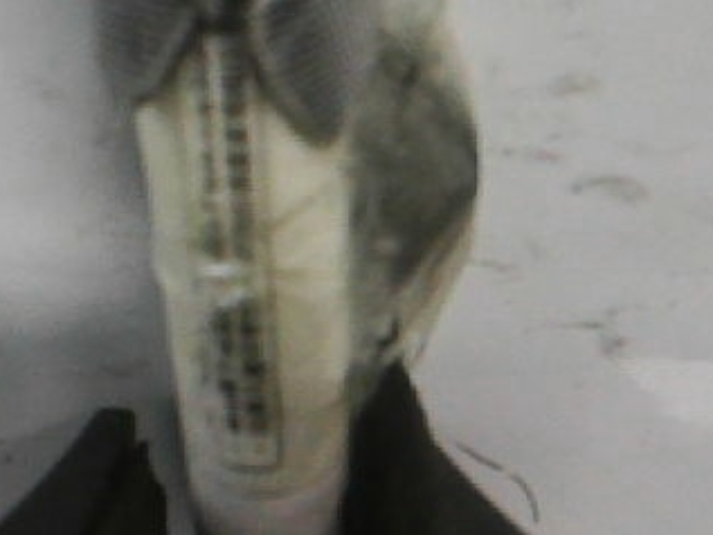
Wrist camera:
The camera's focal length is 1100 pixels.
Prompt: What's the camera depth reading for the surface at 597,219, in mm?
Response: About 117 mm.

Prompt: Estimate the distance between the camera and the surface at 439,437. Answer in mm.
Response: Somewhere near 132 mm.

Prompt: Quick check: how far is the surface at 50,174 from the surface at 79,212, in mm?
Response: It comes to 5 mm.

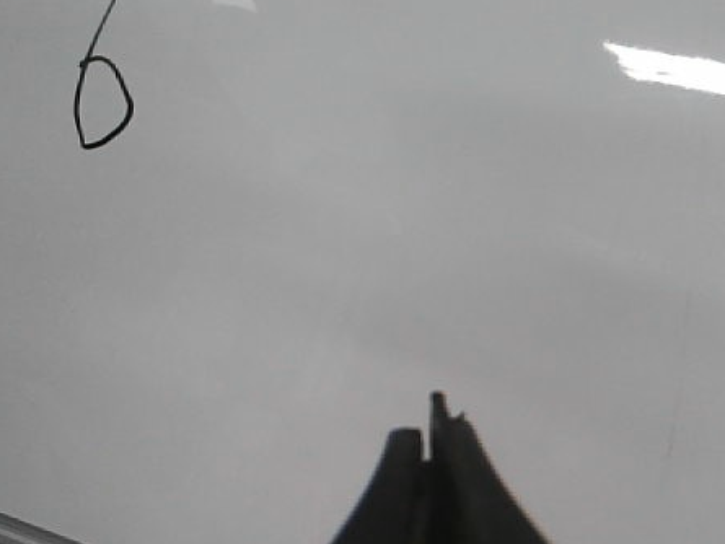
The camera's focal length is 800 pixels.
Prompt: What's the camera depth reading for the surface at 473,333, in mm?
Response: About 344 mm.

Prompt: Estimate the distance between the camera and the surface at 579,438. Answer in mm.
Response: Somewhere near 336 mm.

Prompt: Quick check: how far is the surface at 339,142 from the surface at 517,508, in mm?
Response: It comes to 275 mm.

